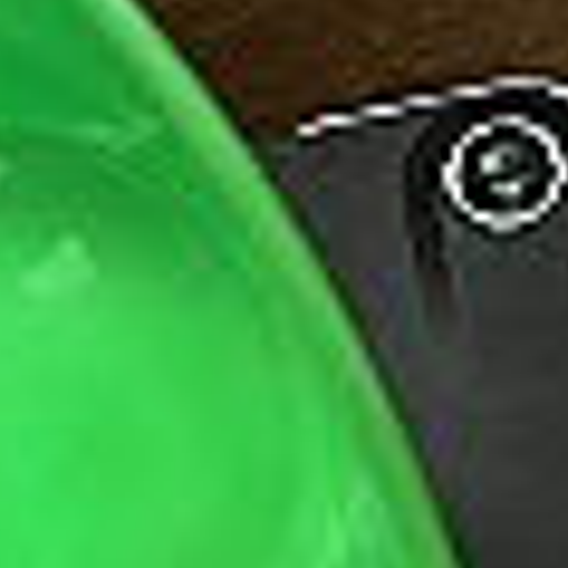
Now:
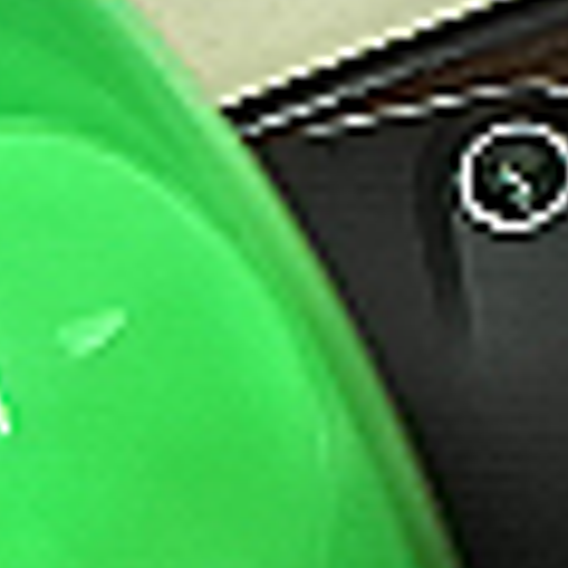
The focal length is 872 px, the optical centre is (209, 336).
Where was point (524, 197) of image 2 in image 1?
[513, 196]
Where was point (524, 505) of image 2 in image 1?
[515, 505]
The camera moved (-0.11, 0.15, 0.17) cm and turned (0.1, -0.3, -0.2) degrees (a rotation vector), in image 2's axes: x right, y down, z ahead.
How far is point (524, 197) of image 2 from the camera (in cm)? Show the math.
Same point in image 1: (513, 196)
Lens distortion: small
With the camera's turn undone = (513, 196) rotated by (-0.1, 0.3, 0.2) degrees = (519, 198)
Parallax in x = 519 - 524 = -5 px, too small to triangulate
Estimated depth: about 42.1 cm
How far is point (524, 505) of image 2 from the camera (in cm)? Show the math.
Same point in image 1: (515, 505)
Lens distortion: small
With the camera's turn undone = (515, 505) rotated by (-0.1, 0.3, 0.2) degrees = (520, 508)
Parallax in x = 520 - 524 = -4 px, too small to triangulate
Estimated depth: about 39.6 cm
